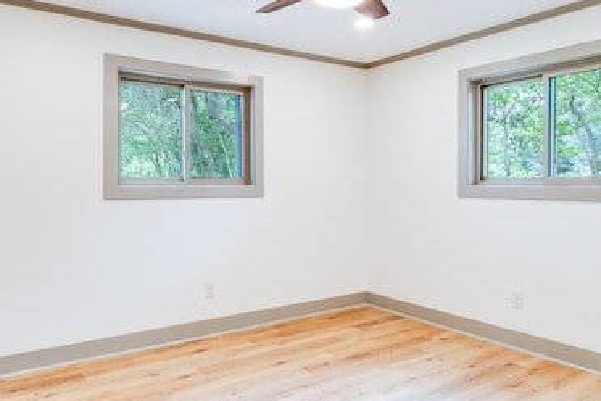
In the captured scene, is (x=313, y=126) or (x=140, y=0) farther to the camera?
(x=313, y=126)

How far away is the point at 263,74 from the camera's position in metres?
4.30

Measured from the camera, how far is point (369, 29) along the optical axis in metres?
3.86

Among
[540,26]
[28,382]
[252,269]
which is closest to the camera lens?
[28,382]

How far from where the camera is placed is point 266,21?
144 inches

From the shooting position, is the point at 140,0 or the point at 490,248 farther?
the point at 490,248

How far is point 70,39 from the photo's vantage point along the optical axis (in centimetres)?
333

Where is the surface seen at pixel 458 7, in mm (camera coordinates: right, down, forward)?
(1092, -1344, 3408)

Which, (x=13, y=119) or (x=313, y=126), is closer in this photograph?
(x=13, y=119)

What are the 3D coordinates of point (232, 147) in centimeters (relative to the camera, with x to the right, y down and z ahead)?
(-61, -47, 430)

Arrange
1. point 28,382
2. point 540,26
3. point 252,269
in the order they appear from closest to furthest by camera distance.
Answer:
point 28,382 < point 540,26 < point 252,269

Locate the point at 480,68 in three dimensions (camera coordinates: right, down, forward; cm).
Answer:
(145, -107, 397)

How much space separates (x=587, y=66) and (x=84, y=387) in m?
3.99

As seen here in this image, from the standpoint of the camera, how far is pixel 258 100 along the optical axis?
4.26 m

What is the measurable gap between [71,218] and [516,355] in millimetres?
3364

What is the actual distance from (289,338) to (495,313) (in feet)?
5.45

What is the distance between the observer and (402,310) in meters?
4.67

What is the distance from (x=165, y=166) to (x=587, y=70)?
3.21 metres

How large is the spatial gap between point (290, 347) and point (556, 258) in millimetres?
2056

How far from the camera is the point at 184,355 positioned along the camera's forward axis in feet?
11.7

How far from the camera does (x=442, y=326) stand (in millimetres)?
4290

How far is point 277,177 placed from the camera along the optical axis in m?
4.42

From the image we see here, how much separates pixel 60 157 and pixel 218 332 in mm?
1874
